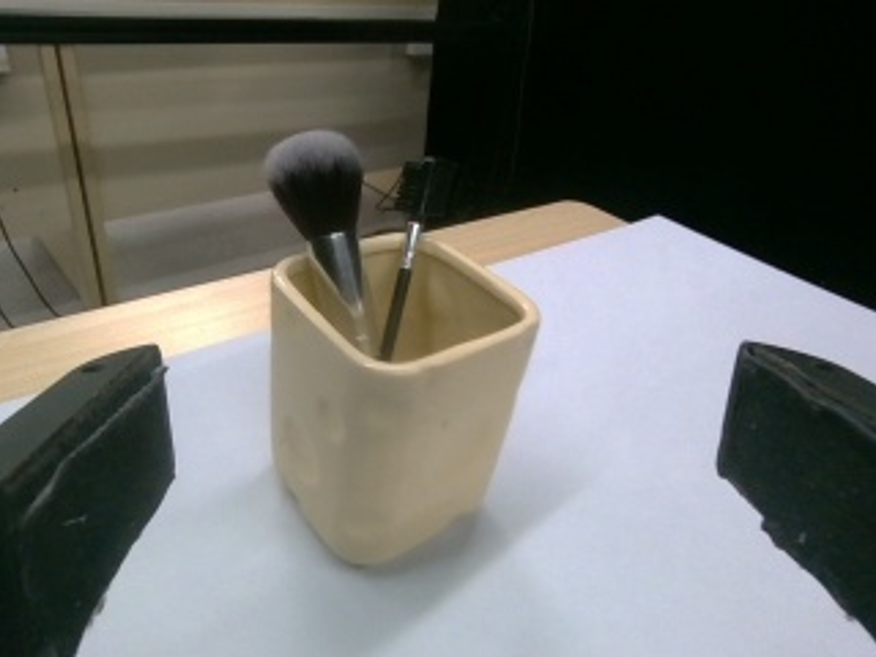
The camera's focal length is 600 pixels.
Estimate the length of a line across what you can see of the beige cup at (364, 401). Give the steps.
Real span ≈ 9.5 cm
Edges: (272, 401), (513, 401)
Apparent span = 513 - 272 = 241 px
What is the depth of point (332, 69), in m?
1.582
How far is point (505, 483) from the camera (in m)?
0.291
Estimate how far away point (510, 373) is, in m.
0.217
